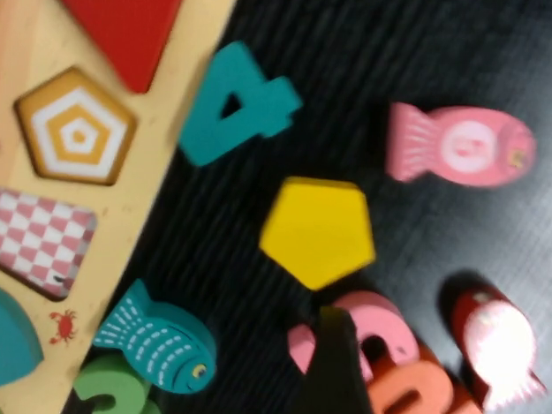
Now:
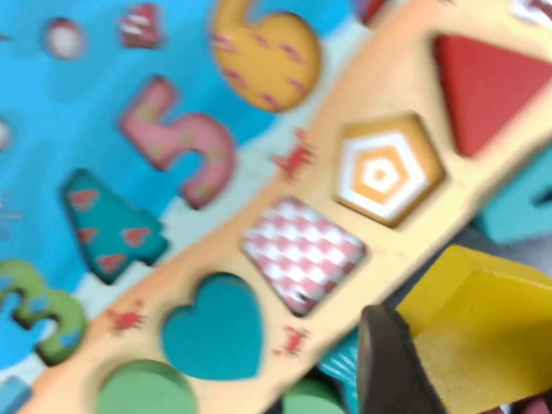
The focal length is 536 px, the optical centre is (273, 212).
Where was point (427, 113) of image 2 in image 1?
[85, 61]
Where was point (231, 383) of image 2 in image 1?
[25, 384]
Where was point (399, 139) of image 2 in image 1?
[79, 94]
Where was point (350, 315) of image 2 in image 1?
[111, 283]
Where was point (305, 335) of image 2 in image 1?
[73, 316]
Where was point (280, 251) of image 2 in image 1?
[18, 242]
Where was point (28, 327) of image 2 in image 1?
out of view
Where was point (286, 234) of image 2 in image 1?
[15, 224]
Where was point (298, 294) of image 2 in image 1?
[55, 278]
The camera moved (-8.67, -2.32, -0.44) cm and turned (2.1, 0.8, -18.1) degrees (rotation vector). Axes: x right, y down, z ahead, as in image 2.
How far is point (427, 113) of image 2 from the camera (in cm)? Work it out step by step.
Match in image 1: (85, 61)
Lens distortion: small
Corrected for the turn = (85, 61) rotated by (-2.1, -0.8, 18.1) degrees = (132, 30)
Disparity in x = 132 − 427 = -295 px
Pixels from centre = 132 − 273 = -141 px
Depth = (focal length × move right − pixels from centre × move ahead) / disparity = (536 × (-8.67) − (-141) × (-0.44)) / (-295) = (-4647.12 − 62.04) / (-295) = -4709.16 / (-295) = 16.0 cm
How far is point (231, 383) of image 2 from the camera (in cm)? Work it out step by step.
Match in image 1: (25, 384)
Lens distortion: small
Corrected for the turn = (25, 384) rotated by (-2.1, -0.8, 18.1) degrees = (-32, 318)
Disparity in x = -32 − 231 = -263 px
Pixels from centre = -32 − 273 = -305 px
Depth = (focal length × move right − pixels from centre × move ahead) / disparity = (536 × (-8.67) − (-305) × (-0.44)) / (-263) = (-4647.12 − 134.2) / (-263) = -4781.32 / (-263) = 18.2 cm
